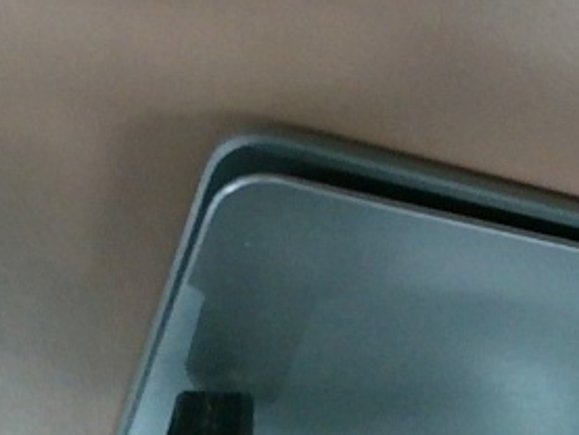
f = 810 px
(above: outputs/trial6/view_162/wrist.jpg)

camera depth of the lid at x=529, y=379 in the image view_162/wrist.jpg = 18.9 cm
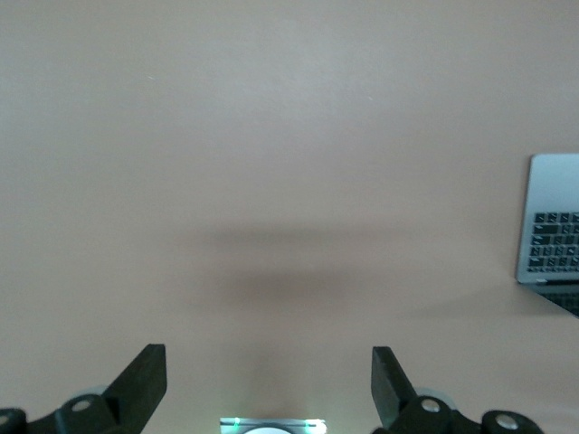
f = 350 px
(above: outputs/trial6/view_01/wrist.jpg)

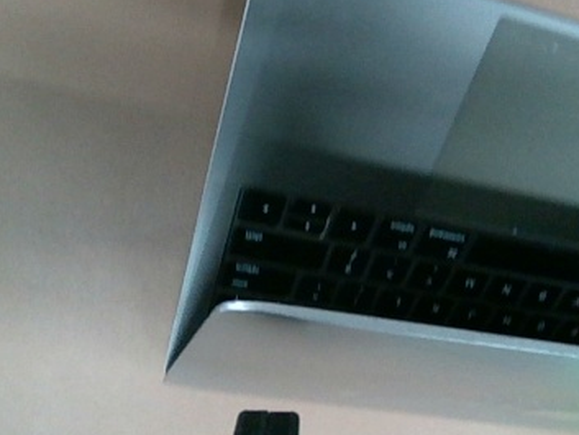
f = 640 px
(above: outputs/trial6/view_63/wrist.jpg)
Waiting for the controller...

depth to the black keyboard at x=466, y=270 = 28.1 cm
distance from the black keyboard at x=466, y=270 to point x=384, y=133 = 8.1 cm
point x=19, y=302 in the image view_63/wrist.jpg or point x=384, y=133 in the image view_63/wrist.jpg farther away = point x=19, y=302 in the image view_63/wrist.jpg
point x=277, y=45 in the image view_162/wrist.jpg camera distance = 13.8 cm
